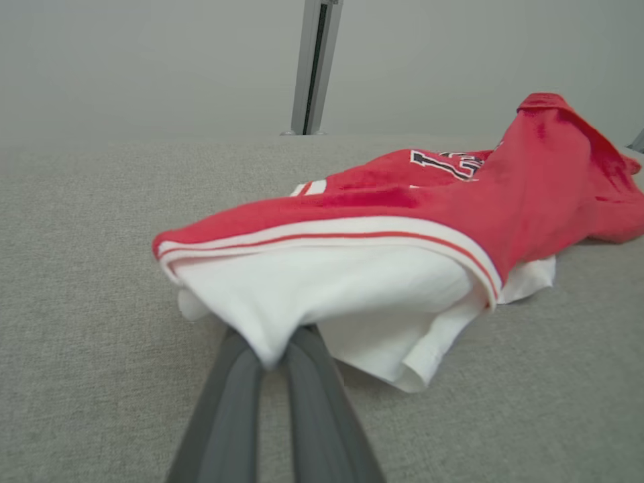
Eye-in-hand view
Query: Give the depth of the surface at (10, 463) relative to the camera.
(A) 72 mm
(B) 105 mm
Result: (B) 105 mm
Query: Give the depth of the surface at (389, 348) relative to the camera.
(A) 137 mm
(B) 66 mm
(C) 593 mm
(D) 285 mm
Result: (A) 137 mm
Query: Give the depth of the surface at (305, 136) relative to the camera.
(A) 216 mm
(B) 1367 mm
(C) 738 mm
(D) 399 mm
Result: (D) 399 mm
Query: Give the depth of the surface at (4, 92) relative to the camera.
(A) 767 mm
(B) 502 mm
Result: (B) 502 mm
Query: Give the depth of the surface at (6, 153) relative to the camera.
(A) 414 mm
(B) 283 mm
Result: (B) 283 mm
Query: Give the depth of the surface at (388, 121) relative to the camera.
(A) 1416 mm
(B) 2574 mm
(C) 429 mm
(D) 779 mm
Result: (D) 779 mm
